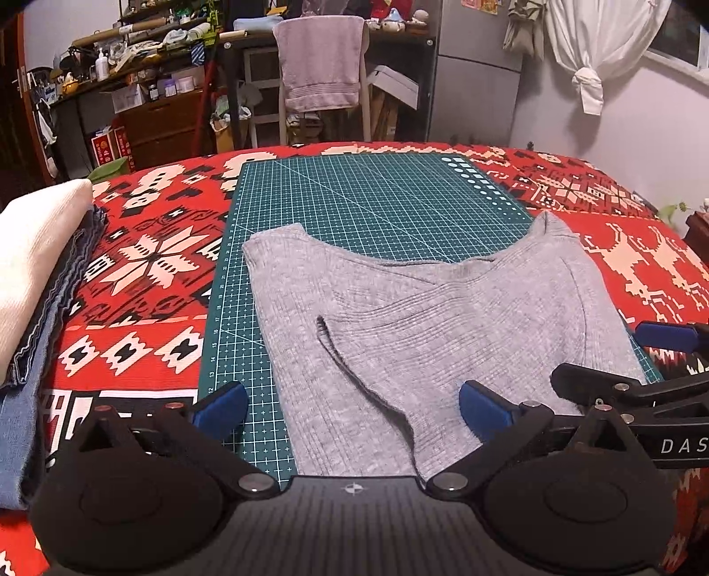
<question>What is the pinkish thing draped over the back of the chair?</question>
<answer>It looks like a towel.</answer>
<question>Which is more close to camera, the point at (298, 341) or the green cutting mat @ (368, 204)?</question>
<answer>point at (298, 341)</answer>
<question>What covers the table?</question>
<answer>A red patterned tablecloth</answer>
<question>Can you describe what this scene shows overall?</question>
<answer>A robot gripper is positioned over a table where a piece of grey fabric lies loosely folded on a green gridded mat. More folded fabric is stacked at the left edge. Behind the table there is a cluttered room with shelves, a chair with a towel over it and a white curtain.</answer>
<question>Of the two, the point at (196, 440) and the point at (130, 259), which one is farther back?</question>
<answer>point at (130, 259)</answer>
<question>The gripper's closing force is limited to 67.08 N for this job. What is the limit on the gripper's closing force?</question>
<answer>The closing force is limited to 67.08 N.</answer>
